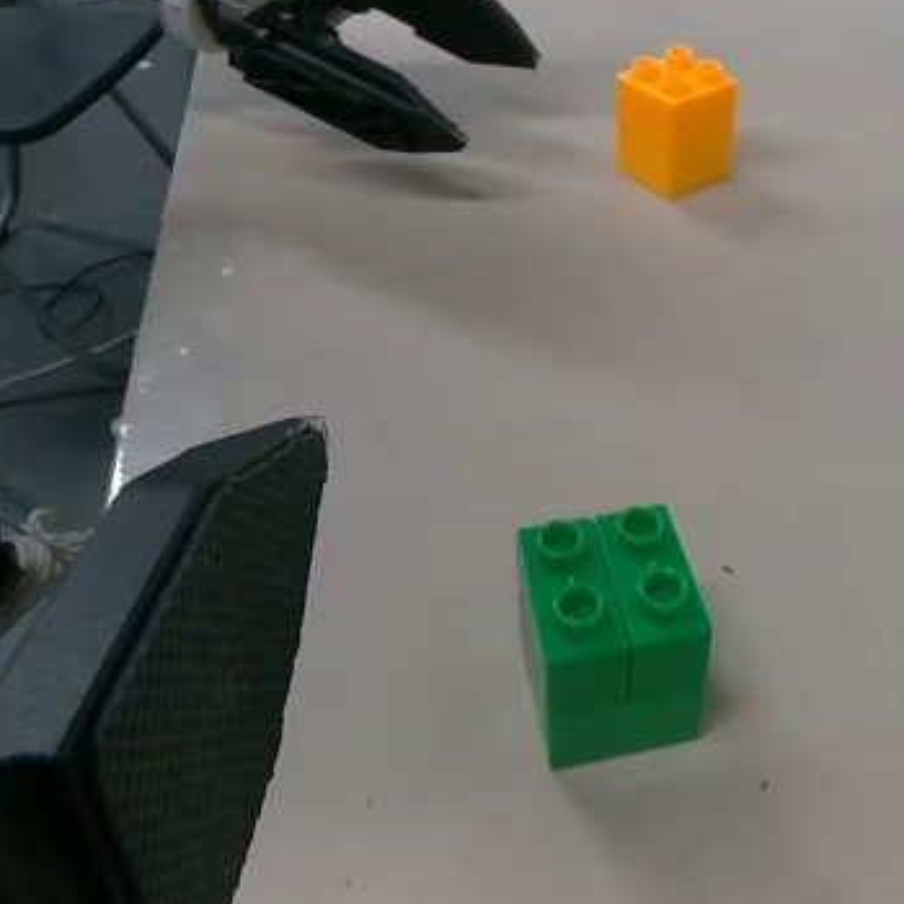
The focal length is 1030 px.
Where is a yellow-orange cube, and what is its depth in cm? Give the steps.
Position in the image: (678, 99)
Opposite edges: (676, 47), (676, 195)
Span in the image = 195 − 47 = 148 px
True span ≈ 5.1 cm
Distance = focal length × true span ÷ span in the image = 1030 × 5.1 ÷ 148 = 35.5 cm
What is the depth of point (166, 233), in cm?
34.2
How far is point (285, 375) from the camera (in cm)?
28.6
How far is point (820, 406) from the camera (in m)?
0.275
